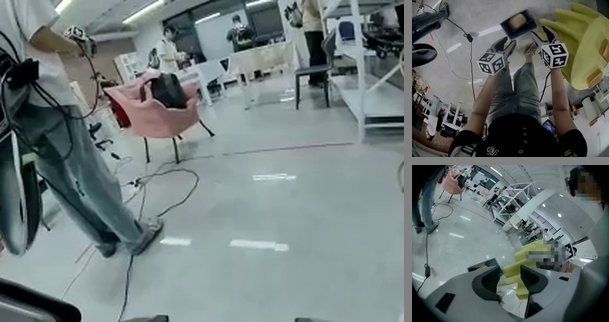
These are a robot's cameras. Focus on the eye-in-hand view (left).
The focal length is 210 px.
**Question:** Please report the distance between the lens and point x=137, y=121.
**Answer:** ~2.10 metres

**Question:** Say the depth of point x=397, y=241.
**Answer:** ~0.60 metres

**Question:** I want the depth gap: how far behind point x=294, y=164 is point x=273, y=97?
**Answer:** ~1.91 metres

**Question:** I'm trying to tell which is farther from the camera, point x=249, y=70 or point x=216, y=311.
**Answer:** point x=249, y=70

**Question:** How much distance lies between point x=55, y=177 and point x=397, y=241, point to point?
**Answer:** ~1.59 metres

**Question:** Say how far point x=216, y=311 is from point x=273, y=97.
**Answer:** ~3.21 metres

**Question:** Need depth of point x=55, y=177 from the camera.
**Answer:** ~1.03 metres

